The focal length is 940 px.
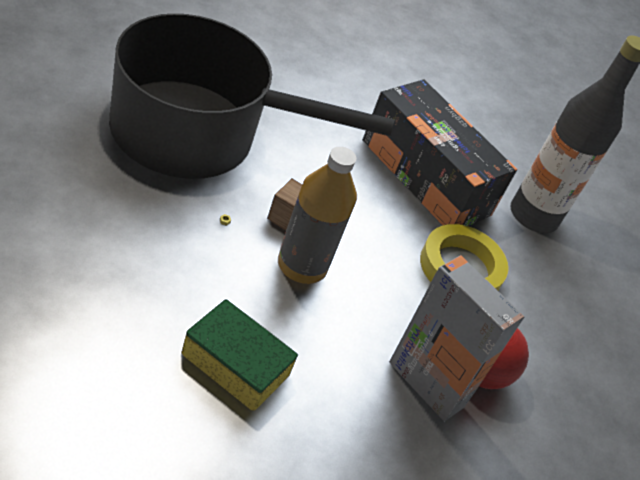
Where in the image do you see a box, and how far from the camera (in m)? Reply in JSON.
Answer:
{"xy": [440, 155], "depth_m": 1.243}

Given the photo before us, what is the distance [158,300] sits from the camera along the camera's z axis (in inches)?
42.20

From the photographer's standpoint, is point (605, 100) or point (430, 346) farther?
point (605, 100)

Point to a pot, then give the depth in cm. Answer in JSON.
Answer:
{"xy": [202, 81], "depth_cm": 133.6}

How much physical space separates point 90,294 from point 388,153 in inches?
18.92

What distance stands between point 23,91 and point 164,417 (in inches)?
20.60

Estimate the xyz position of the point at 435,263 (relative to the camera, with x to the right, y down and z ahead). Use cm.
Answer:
(14.6, 3.0, 119.4)

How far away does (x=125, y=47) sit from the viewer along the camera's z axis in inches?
48.14

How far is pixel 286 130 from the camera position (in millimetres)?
1333

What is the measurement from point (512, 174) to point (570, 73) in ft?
1.509

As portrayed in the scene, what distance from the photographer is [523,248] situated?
129.3cm

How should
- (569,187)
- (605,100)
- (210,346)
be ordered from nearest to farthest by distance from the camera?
1. (210,346)
2. (605,100)
3. (569,187)

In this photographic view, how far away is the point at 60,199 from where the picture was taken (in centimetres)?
113.7

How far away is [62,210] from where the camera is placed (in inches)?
44.32

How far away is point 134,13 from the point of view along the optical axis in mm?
1426

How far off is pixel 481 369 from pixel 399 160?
403 millimetres

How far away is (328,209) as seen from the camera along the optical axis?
3.463 feet

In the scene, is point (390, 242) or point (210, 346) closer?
point (210, 346)

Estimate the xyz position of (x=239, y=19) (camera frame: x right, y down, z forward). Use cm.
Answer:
(-12.7, -34.8, 148.7)
